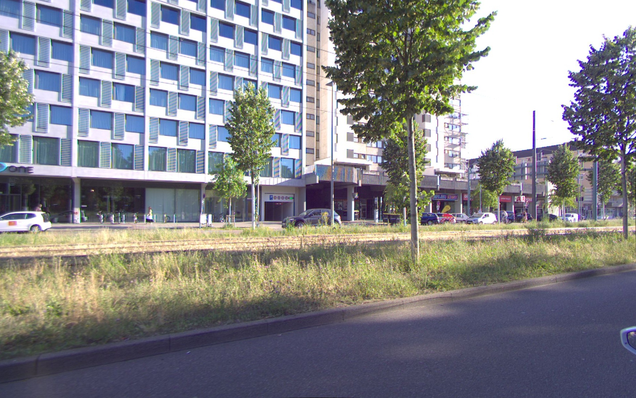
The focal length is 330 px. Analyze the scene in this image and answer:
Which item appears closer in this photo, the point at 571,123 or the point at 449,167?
the point at 571,123

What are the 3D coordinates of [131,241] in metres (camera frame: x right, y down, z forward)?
(-6.63, 1.35, 11.44)

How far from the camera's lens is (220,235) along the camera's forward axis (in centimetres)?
1402

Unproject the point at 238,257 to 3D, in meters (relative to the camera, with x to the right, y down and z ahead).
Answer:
(-1.95, 1.29, 7.78)

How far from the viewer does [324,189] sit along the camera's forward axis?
167ft

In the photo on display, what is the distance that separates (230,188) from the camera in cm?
2917

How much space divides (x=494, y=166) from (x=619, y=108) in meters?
15.4

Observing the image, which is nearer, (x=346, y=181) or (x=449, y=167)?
(x=346, y=181)

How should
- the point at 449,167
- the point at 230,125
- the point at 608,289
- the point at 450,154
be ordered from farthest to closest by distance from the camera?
the point at 450,154 → the point at 449,167 → the point at 230,125 → the point at 608,289

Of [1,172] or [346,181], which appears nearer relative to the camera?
[1,172]

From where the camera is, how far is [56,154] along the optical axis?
29.3 meters

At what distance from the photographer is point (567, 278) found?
6684mm

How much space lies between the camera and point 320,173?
38523mm

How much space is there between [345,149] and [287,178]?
18.4m

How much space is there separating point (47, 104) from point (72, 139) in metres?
3.36

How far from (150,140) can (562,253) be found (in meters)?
34.3

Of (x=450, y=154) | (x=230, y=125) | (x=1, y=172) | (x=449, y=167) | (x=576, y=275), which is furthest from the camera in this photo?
(x=450, y=154)

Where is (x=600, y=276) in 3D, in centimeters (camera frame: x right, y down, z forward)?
(607, 155, 707)

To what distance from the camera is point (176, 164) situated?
3413 centimetres

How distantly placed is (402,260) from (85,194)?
8351 centimetres

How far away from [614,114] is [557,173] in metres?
22.7

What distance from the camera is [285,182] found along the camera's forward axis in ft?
130

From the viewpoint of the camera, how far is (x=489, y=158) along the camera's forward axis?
85.2 ft
